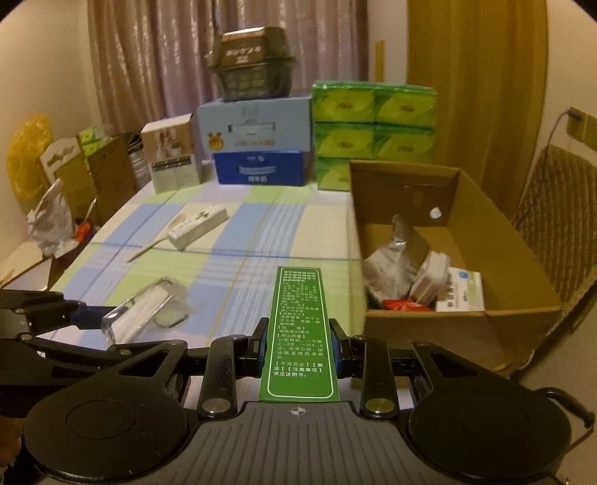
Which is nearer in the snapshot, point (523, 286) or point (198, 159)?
point (523, 286)

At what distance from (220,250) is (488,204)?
0.455 meters

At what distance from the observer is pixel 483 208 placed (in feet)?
1.170

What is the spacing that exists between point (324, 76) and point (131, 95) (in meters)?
1.265

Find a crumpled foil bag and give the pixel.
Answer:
(399, 257)

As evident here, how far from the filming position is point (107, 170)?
43.95 inches

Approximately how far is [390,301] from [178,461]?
345 millimetres

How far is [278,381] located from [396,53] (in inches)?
37.95

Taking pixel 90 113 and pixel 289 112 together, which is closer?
pixel 289 112

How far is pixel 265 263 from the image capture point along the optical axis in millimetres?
462

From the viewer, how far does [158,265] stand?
1.547 feet

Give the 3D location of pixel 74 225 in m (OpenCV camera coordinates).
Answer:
(-1.062, -0.156, 1.019)

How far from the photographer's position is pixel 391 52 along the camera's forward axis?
725 millimetres

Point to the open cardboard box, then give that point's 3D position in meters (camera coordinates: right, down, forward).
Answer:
[462,324], at (0.135, 0.054, 0.197)

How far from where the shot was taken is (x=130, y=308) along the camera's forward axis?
18.3cm

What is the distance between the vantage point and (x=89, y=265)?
1.567 ft

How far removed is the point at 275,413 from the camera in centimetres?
5.4

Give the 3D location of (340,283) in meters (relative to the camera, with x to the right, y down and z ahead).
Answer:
(0.065, 0.038, 0.417)

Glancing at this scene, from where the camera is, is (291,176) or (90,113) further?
(90,113)
